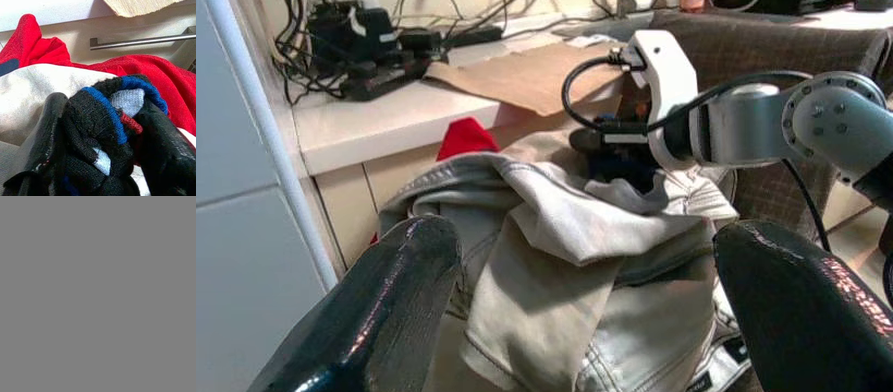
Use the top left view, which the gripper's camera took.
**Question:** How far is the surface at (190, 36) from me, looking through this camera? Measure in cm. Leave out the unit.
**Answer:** 33.3

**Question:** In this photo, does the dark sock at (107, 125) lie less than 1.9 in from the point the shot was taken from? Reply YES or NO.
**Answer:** NO.

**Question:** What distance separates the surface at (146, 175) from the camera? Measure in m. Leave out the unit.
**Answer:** 0.072

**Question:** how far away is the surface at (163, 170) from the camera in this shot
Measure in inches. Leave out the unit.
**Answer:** 2.5

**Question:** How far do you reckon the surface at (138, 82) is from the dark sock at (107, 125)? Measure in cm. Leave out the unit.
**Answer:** 2.3

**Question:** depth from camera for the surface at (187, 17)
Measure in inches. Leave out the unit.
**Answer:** 12.5

